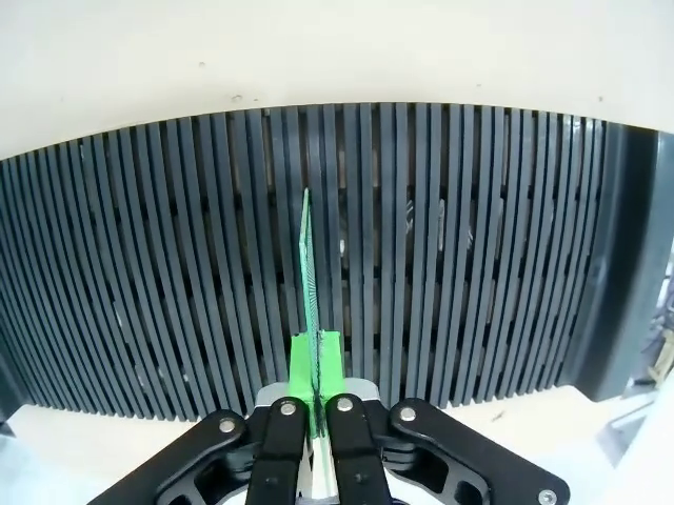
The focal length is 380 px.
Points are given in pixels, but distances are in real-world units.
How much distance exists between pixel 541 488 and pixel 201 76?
0.21 m

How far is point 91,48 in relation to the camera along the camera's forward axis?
0.497 ft

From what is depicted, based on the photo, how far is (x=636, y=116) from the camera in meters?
0.18

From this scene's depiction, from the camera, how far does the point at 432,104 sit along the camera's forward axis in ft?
0.52

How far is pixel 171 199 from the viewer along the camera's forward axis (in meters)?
0.17

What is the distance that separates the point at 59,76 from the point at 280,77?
0.13 meters

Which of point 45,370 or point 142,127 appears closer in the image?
point 142,127

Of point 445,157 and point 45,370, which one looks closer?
point 445,157

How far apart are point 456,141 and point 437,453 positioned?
134 millimetres

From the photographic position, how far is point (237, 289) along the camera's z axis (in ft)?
0.62

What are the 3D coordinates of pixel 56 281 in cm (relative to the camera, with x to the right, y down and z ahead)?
(-16.3, 1.1, 17.8)

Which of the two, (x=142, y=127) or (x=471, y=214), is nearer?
(x=142, y=127)

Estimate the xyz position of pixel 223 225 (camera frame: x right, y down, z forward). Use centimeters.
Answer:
(-5.5, -1.7, 17.7)

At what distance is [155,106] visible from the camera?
16.9 centimetres

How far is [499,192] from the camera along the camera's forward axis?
0.574ft

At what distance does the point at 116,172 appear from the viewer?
0.525 ft

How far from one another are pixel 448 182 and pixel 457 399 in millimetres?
138

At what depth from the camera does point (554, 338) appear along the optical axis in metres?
0.21

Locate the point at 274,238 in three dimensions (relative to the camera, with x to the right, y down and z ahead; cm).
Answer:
(-3.1, -1.1, 18.2)

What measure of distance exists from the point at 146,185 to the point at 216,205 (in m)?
0.04

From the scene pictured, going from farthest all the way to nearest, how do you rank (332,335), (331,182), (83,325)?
(83,325), (331,182), (332,335)

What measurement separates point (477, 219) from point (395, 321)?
0.226 feet

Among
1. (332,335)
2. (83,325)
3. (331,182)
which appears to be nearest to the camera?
(332,335)
